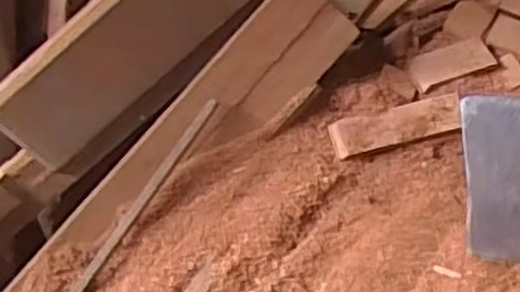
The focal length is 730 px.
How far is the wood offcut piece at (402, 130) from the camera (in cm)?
84.9
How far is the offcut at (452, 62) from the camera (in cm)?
89.8
